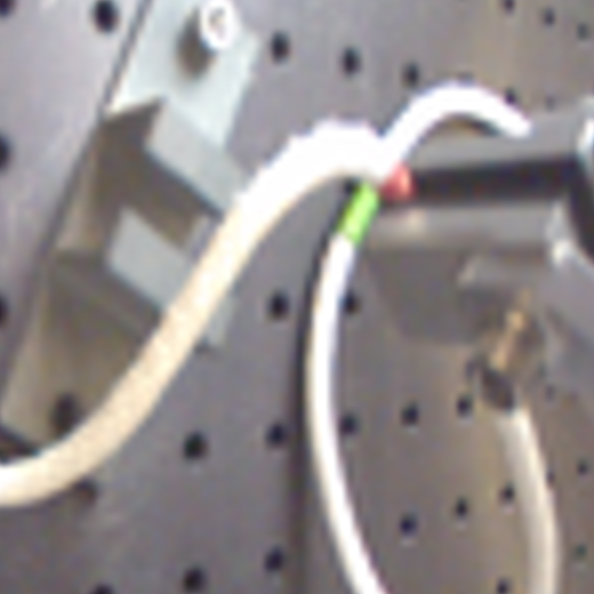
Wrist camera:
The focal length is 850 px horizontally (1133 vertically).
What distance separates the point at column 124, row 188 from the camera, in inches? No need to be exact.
It's 7 inches away.
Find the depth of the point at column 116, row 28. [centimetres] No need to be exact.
The point at column 116, row 28 sits about 18 centimetres away.
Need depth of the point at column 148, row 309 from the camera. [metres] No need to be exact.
I'd say 0.16 metres.
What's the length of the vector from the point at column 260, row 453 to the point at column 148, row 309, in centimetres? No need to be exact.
They're about 6 centimetres apart.
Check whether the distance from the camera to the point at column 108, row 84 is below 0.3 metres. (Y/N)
Y
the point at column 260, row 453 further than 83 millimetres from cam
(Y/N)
Y
